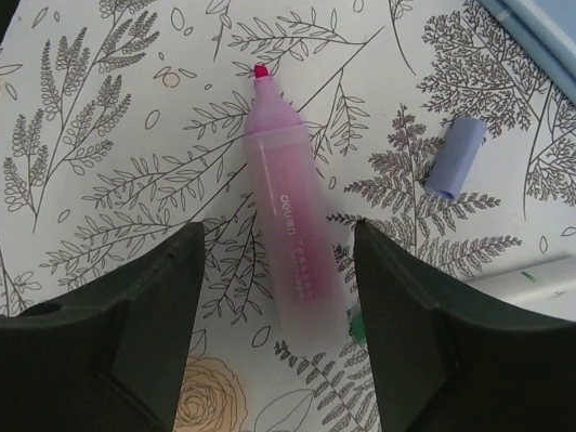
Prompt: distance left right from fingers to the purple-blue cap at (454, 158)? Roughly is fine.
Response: 0.07 m to the right

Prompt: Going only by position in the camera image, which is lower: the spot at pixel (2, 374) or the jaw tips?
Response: The spot at pixel (2, 374)

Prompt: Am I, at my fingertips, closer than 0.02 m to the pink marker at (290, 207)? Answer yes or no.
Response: Yes

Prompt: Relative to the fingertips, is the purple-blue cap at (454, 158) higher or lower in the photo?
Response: Higher

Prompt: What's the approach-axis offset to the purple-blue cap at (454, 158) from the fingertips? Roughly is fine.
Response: Approx. 0.03 m

